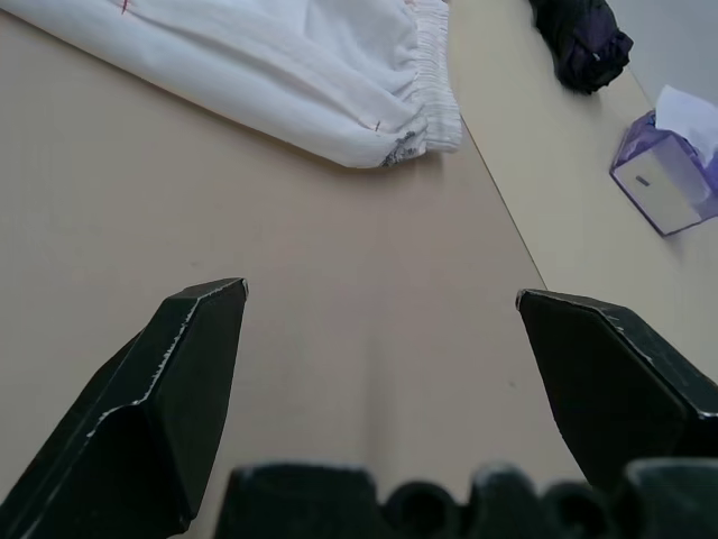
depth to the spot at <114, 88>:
7.5 inches
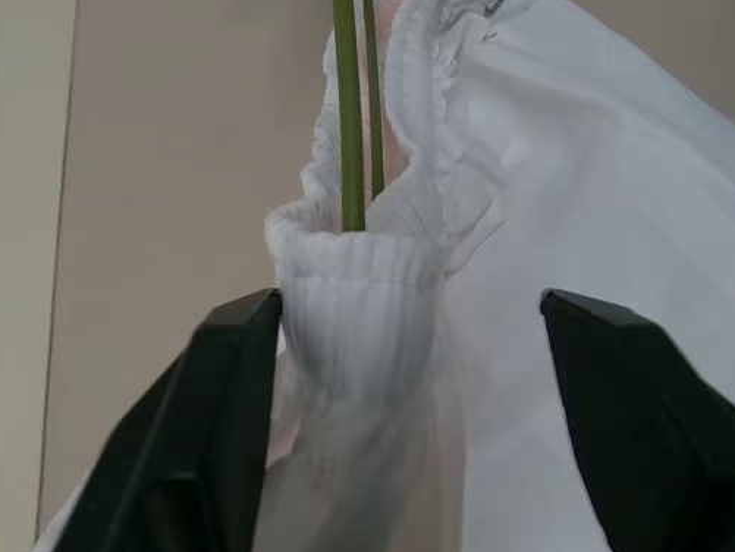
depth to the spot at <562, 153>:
8.9 inches
